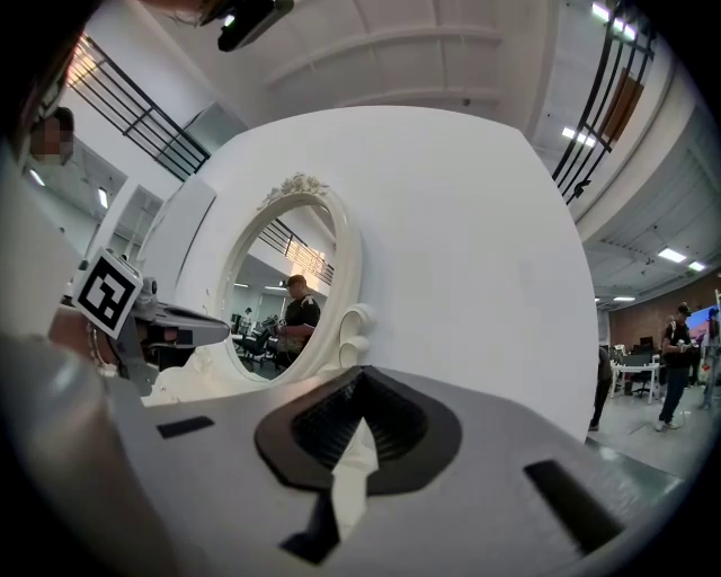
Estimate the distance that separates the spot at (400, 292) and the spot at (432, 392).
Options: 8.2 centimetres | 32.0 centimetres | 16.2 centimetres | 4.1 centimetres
32.0 centimetres

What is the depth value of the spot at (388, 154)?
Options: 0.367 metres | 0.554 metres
0.554 metres

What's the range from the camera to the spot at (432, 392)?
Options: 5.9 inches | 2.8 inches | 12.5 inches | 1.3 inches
2.8 inches

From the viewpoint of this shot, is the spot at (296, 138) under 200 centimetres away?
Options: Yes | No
Yes

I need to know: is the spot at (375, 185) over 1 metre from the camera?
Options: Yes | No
No

